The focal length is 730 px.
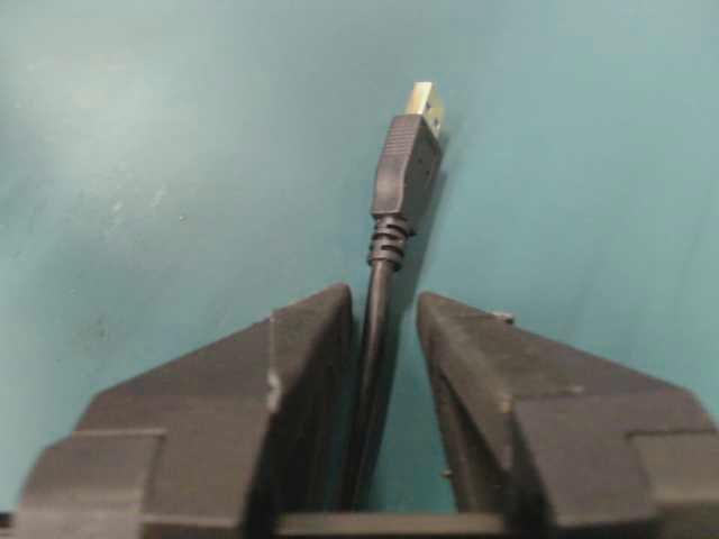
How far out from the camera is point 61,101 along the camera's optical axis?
163mm

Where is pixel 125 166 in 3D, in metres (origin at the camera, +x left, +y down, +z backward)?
(0.049, -0.024, -0.156)

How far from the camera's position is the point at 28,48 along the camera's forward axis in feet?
0.554

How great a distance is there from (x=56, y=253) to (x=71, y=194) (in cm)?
1.3

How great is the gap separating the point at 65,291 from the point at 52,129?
0.128 feet

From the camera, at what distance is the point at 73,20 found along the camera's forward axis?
0.565 ft

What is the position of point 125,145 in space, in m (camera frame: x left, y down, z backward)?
(0.050, -0.029, -0.158)

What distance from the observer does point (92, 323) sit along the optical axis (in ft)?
0.467

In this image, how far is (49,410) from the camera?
0.136 m

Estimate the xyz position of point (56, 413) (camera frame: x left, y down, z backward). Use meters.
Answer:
(0.056, 0.025, -0.136)

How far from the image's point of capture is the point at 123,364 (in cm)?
14.7

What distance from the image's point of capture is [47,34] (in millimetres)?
170

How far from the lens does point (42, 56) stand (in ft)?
0.551

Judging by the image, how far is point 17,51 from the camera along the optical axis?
0.168 metres
